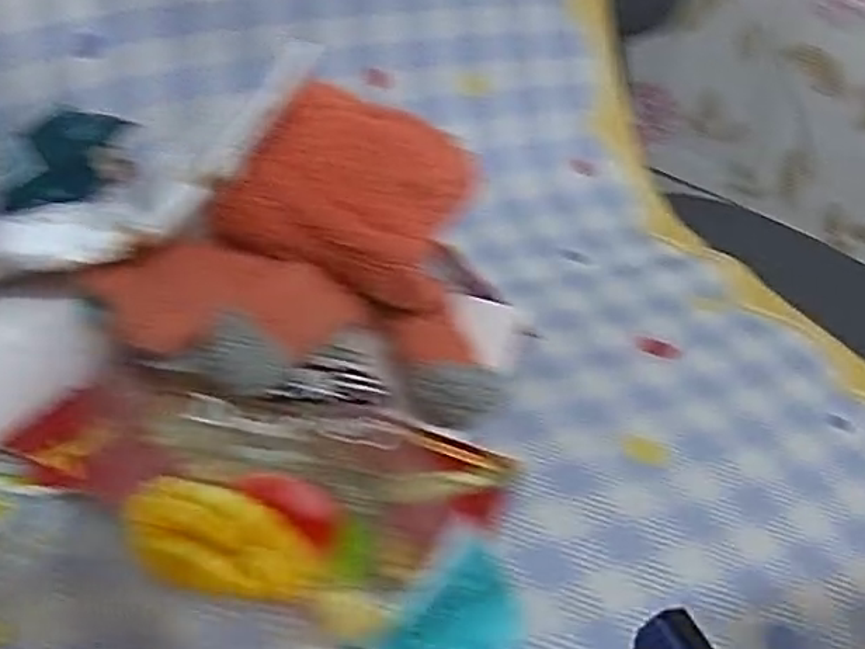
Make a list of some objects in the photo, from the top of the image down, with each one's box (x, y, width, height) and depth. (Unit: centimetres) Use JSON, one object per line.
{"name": "brown fabric item", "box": [208, 81, 267, 232], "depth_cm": 25.7}
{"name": "brown fabric item", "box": [77, 240, 292, 122], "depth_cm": 23.3}
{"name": "red apple", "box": [236, 472, 107, 81], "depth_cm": 21.4}

